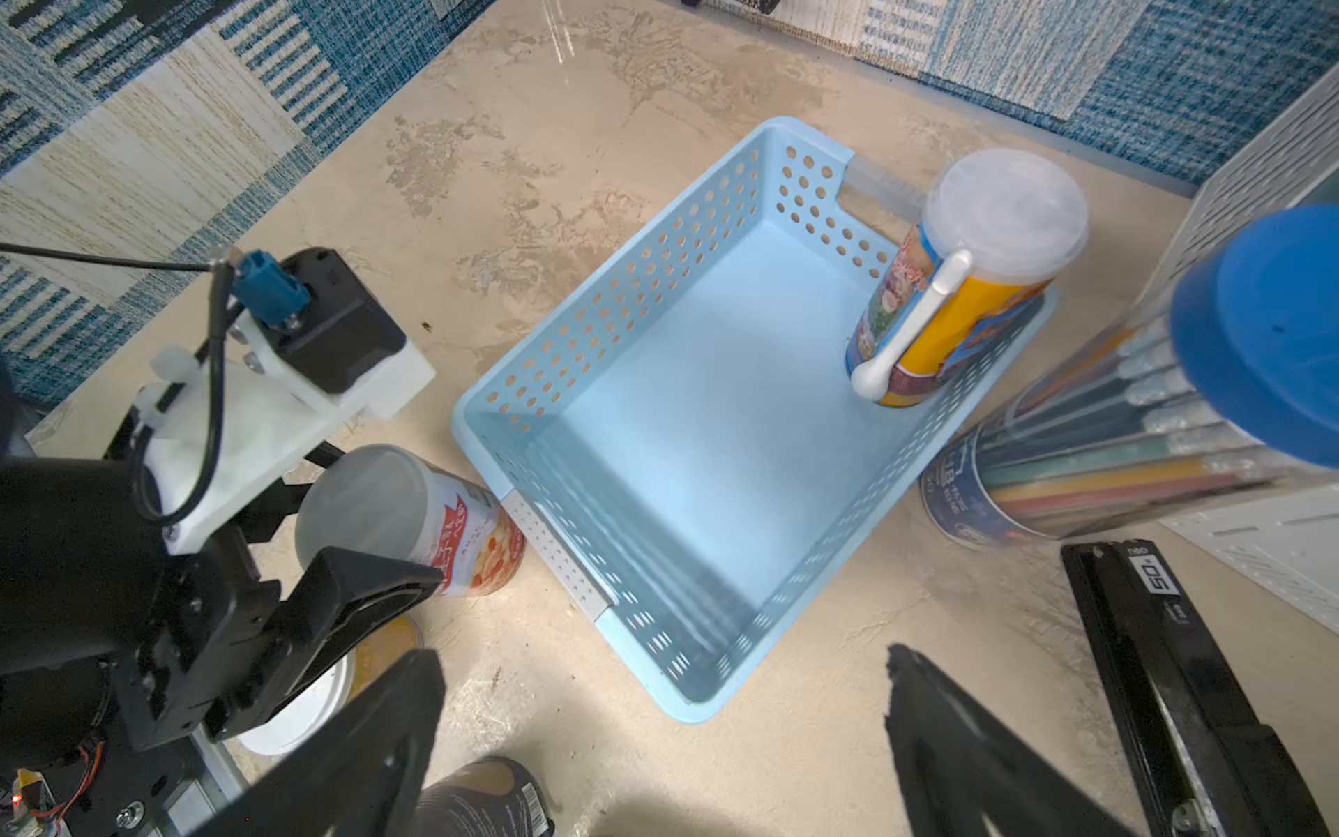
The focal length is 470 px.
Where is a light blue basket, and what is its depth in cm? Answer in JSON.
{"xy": [694, 451], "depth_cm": 34.2}
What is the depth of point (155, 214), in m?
0.467
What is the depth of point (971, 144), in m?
0.408
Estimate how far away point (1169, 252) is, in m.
0.348
